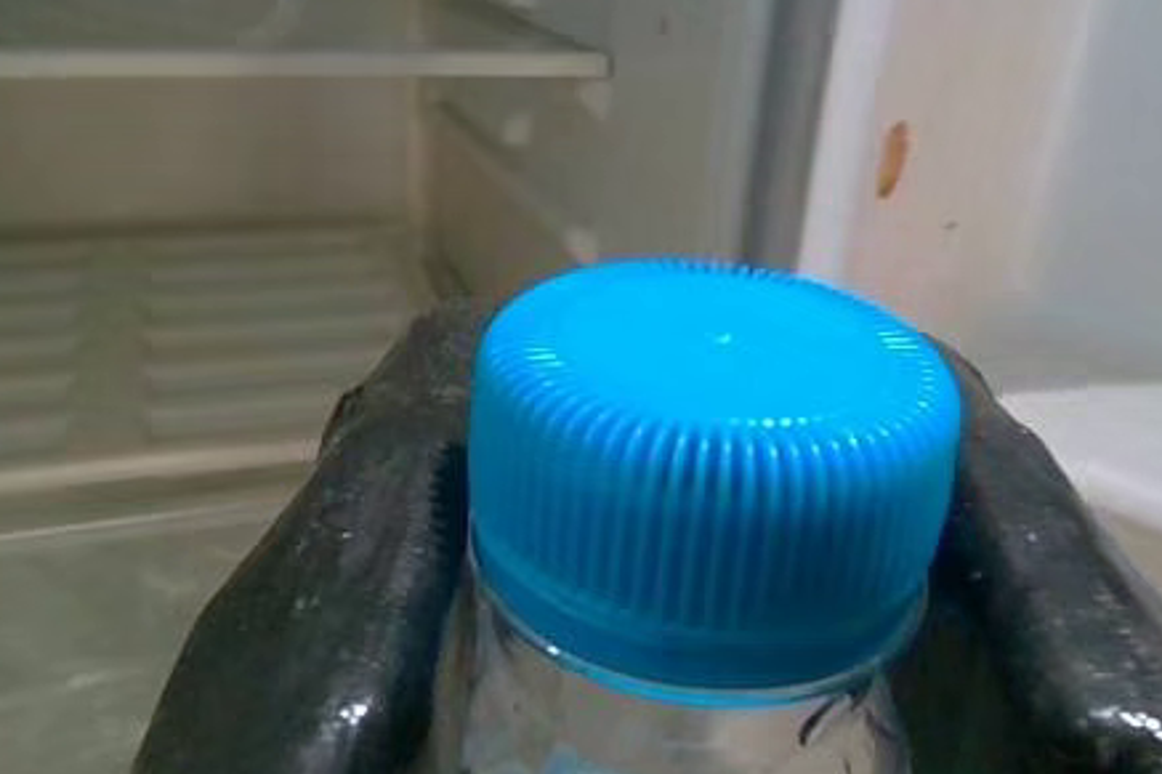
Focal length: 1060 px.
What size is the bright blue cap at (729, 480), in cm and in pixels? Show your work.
Real size ≈ 2.9 cm
Edge pixels: (472, 443), (946, 511)
Size in pixels = √((946 - 472)² + (511 - 443)²) = 479 px
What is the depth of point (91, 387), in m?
0.45
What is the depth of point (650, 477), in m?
0.06
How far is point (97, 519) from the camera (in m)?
0.41
